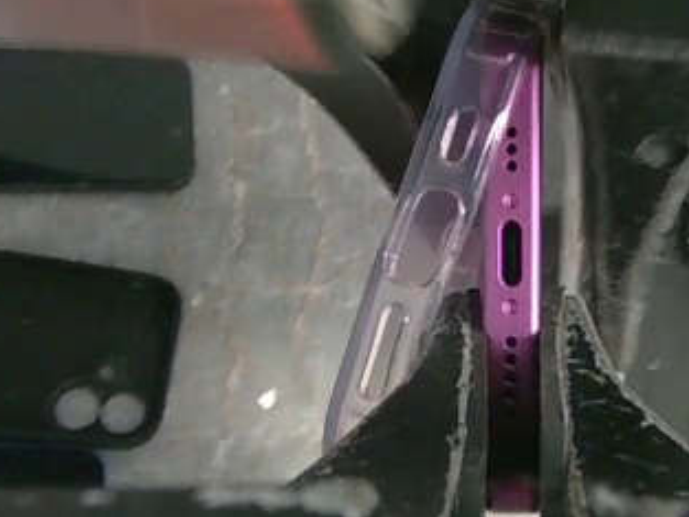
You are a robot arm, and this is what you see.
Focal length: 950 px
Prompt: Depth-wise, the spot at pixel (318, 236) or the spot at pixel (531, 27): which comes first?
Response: Closer: the spot at pixel (531, 27)

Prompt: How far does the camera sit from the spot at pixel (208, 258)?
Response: Close to 460 millimetres.

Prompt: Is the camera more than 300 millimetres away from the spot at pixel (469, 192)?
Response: nope

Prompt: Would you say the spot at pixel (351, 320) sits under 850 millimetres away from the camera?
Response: yep

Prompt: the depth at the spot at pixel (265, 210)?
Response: Roughly 474 millimetres.

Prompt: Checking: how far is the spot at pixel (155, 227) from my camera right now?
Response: The camera is 460 millimetres from the spot at pixel (155, 227).

